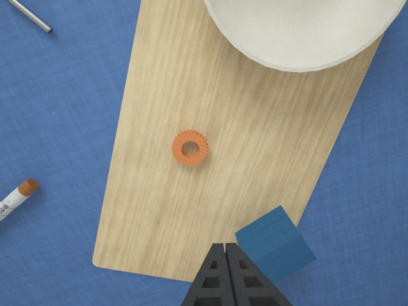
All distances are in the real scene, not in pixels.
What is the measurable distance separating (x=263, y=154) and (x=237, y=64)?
0.087 metres

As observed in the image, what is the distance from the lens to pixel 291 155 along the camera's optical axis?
0.862ft

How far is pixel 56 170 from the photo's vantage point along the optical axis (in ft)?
0.824

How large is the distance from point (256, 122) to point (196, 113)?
56mm

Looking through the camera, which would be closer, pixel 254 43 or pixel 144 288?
pixel 254 43

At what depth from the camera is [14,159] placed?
0.802 feet

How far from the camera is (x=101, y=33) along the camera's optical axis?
216 millimetres

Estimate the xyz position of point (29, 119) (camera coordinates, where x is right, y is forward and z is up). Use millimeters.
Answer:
(-150, 234, 29)

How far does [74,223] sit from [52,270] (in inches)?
2.50

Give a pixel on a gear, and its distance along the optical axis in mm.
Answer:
[193,156], 246 mm

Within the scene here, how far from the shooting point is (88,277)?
0.294 m

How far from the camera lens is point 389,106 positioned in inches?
10.09

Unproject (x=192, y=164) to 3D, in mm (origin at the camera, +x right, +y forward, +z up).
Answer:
(-11, 248, -11)

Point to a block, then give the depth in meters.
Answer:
[275,245], 0.241 meters

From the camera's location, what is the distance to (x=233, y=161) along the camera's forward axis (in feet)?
0.854

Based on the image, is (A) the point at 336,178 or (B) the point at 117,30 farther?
(A) the point at 336,178

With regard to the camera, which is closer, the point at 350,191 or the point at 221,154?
the point at 221,154

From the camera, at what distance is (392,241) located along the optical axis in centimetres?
31.2

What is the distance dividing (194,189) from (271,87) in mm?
120
